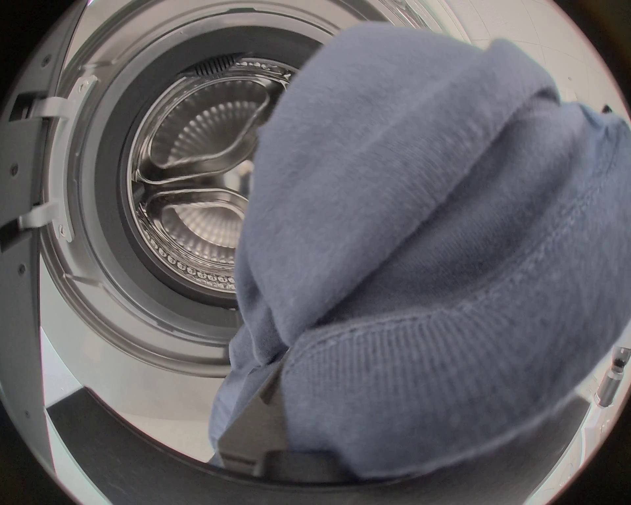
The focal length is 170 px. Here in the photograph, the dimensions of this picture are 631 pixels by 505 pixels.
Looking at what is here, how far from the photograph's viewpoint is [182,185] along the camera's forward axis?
0.299 metres

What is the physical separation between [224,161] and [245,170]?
50 millimetres

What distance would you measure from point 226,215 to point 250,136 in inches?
7.50

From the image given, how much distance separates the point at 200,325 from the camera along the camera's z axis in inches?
5.83

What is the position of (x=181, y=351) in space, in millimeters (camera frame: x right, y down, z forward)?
(-150, 111, 143)

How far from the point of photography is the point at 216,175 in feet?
1.047

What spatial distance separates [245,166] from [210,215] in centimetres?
14.4

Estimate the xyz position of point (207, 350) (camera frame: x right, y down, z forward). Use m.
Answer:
(-0.124, 0.113, 0.160)

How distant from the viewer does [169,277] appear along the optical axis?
16.0 cm

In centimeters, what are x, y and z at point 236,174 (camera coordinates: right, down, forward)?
(-17.6, -17.3, 33.9)

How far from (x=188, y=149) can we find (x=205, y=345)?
1.225ft

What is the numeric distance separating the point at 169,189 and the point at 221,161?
132mm

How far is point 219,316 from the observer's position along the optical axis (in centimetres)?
17.6

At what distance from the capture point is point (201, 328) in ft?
0.488

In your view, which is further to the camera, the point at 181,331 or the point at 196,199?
the point at 196,199

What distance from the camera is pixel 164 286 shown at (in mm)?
145

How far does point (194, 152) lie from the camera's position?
0.281 metres

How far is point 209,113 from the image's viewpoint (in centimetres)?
26.2

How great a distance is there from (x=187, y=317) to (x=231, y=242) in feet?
0.984
